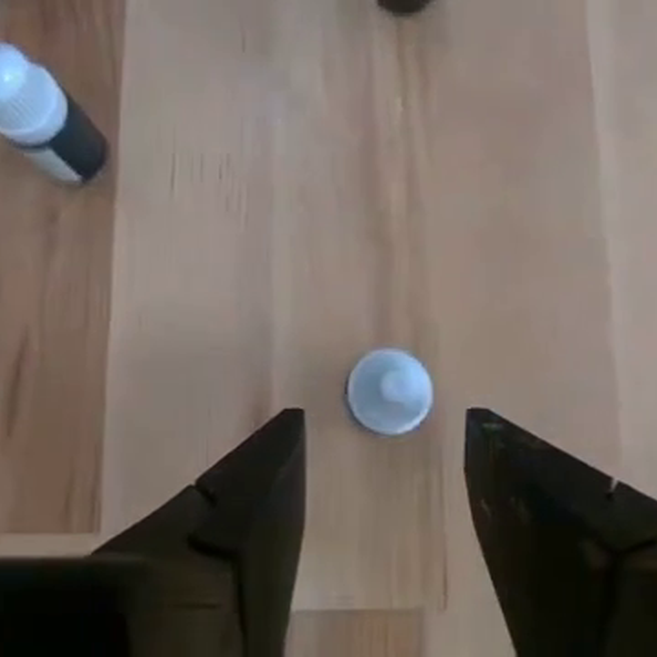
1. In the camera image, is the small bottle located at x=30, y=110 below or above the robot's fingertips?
above
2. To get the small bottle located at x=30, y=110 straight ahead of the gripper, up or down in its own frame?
up
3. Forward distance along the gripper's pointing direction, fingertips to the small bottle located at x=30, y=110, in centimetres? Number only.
4.4
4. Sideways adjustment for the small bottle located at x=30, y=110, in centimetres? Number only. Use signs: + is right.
-7.8
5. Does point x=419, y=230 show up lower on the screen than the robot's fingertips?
no
